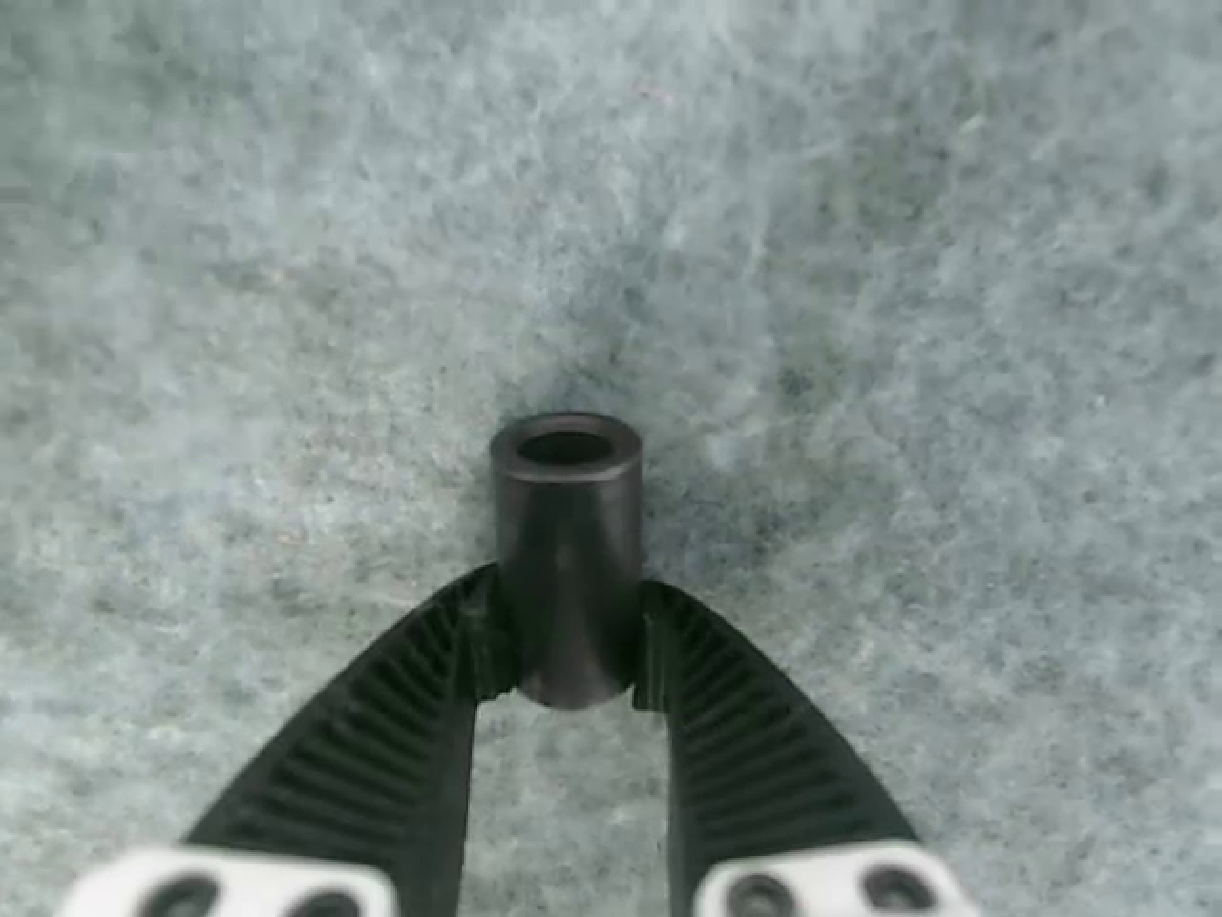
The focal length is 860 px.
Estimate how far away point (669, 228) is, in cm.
11.1
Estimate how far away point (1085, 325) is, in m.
0.115
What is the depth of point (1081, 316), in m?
0.115
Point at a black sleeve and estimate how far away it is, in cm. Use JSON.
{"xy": [566, 507], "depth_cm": 10.2}
